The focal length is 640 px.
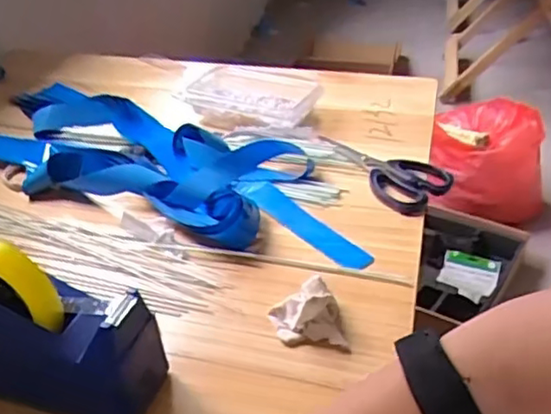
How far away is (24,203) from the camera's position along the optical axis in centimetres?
75.3

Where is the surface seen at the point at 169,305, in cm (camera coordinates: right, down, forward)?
(-10.0, 9.3, 60.5)

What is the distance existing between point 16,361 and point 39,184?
1.039ft

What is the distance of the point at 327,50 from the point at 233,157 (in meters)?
1.945

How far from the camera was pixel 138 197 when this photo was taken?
73.8cm

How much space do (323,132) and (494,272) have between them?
2.210 ft

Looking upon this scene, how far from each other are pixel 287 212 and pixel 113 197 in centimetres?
20.6

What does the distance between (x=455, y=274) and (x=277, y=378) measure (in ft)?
2.953

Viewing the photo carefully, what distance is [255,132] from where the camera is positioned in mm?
842

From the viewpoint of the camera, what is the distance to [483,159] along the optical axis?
52.79 inches

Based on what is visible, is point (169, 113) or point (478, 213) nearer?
point (169, 113)

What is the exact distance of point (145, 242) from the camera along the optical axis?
678mm

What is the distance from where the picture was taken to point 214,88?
0.905 m

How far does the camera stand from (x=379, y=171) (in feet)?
2.506

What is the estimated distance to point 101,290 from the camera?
2.052 ft

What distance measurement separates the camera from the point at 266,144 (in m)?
0.782

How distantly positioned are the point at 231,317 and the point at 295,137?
0.325m

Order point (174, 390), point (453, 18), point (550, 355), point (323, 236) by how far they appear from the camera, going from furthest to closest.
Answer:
1. point (453, 18)
2. point (323, 236)
3. point (174, 390)
4. point (550, 355)

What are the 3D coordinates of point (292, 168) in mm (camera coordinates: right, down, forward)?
(22, -48, 800)

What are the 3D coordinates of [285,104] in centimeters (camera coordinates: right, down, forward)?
(1.5, -15.0, 93.3)

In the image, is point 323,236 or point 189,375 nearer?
point 189,375

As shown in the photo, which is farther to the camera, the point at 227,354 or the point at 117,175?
the point at 117,175

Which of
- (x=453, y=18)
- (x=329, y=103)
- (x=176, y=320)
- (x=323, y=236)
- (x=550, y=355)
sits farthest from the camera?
(x=453, y=18)
